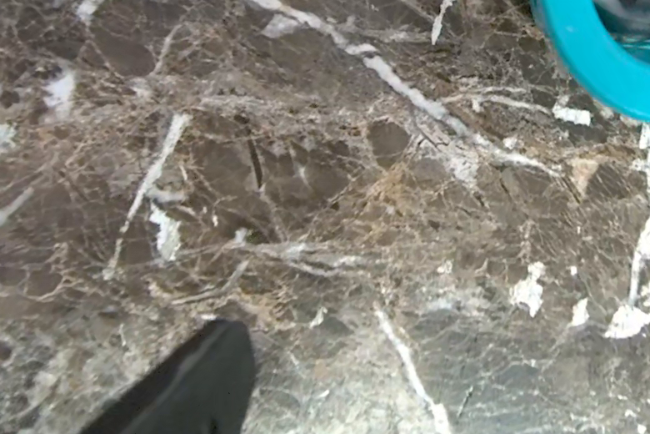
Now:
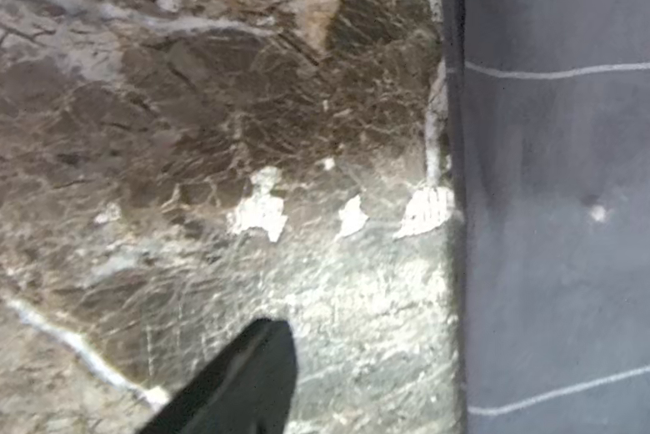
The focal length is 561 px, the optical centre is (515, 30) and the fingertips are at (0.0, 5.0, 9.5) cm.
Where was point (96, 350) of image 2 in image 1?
[413, 363]
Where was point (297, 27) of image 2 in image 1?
[572, 175]
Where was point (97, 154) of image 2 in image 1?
[449, 226]
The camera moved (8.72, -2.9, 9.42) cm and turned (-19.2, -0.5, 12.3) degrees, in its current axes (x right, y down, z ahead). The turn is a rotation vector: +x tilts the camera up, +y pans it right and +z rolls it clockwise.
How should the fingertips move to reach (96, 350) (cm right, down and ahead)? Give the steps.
In image 1: (413, 363)
Lens distortion: small
With the camera's turn undone = (413, 363) rotated by (19.2, 0.5, -12.3) degrees = (476, 156)
Disparity in x = 476 - 96 = 380 px
Pixels from centre = 476 - 515 = -39 px
Depth = (focal length · move right - pixels from centre · move ahead) / disparity = (561 · 8.72 - (-39) · 9.42) / 380 = (4891.92 - (-367.38)) / 380 = 5259.3 / 380 = 13.8 cm
Right of the camera ≈ -10.3 cm
Down from the camera ≈ 7.4 cm
Offset = (right, down, depth) - fingertips = (-10.3, 7.4, 13.8) - (0.0, 5.0, 9.5) = (-10.3, 2.4, 4.3) cm
Would the fingertips close on that exact spot? no
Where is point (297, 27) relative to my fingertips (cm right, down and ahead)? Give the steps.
In image 1: (572, 175)
Lens distortion: small
With the camera's turn undone = (572, 175) rotated by (19.2, 0.5, -12.3) degrees = (584, -30)
Disparity in x = 584 - 297 = 287 px
Pixels from centre = 584 - 515 = 69 px
Depth = (focal length · move right - pixels from centre · move ahead) / disparity = (561 · 8.72 - 69 · 9.42) / 287 = (4891.92 - 649.98) / 287 = 4241.94 / 287 = 14.8 cm
Right of the camera = (x - centre x) · depth / focal length = (297 - 515) · 14.8 / 561 = -5.8 cm
Down from the camera = (y - centre y) · depth / focal length = (27 - 30) · 14.8 / 561 = -0.1 cm
Offset = (right, down, depth) - fingertips = (-5.8, -0.1, 14.8) - (0.0, 5.0, 9.5) = (-5.8, -5.1, 5.3) cm
Would the fingertips close on that exact spot? no
